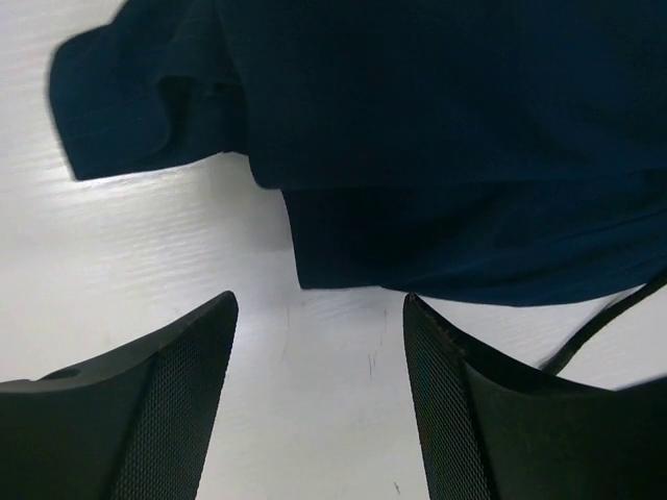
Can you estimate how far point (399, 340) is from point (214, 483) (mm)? I'd say 142 mm.
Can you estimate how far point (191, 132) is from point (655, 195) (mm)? I'd say 222 mm.
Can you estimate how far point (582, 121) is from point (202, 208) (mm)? I'd say 168 mm.
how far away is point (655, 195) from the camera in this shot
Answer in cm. I'd estimate 20.3 cm.
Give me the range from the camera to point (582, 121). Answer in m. Maybe 0.169 m.
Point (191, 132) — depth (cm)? Close to 16.3 cm.
